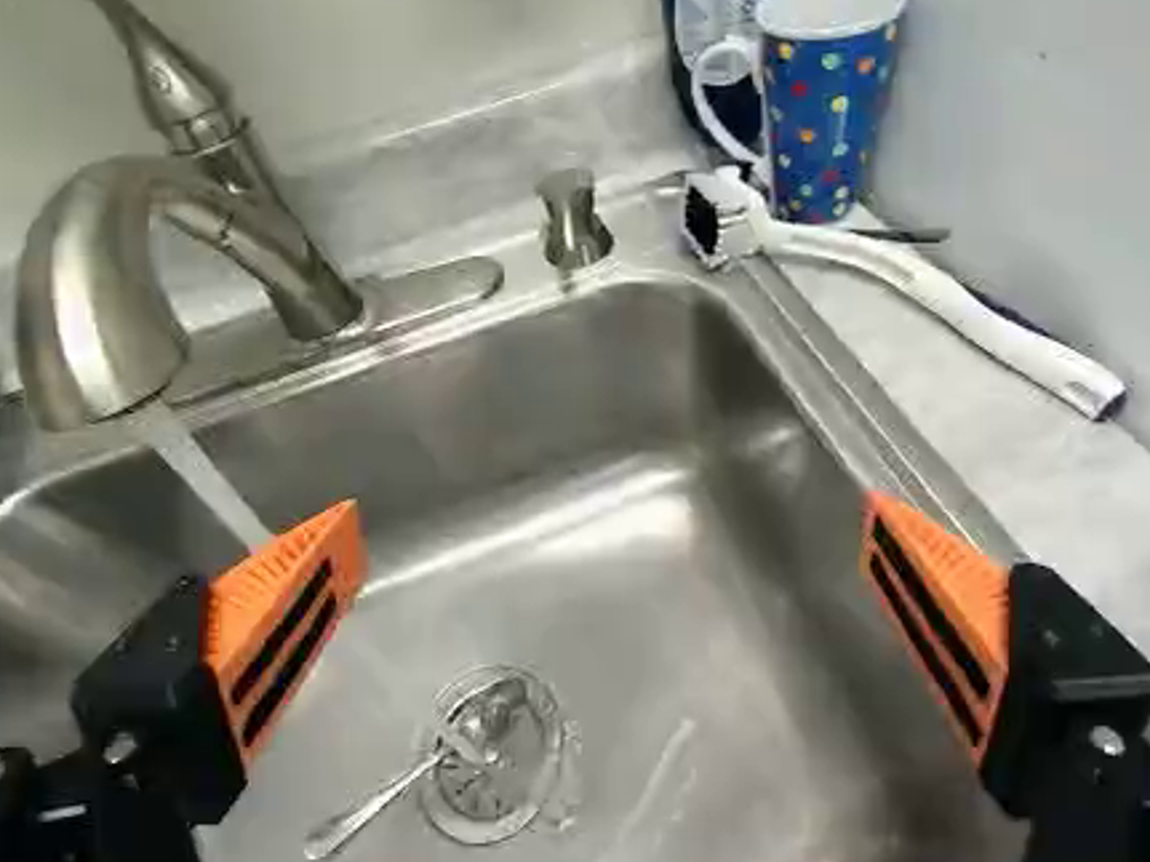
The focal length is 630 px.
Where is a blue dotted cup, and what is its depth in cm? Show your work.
Location: (828, 116)
Opposite edges: (696, 69), (881, 109)
Size in pixels = sqrt((881 - 696)**2 + (109 - 69)**2) = 189 px
Physical size ~ 12.3 cm
Depth = focal length * physical size / size in pixels = 630 * 12.3 / 189 = 41.0 cm
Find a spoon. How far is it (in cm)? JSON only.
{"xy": [377, 804], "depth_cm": 45.1}
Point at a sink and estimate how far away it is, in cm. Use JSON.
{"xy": [660, 476], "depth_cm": 55.4}
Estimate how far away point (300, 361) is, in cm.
44.8
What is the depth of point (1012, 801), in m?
0.115
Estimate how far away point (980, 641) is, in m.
0.122
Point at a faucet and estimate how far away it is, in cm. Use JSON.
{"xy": [102, 302], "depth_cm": 20.4}
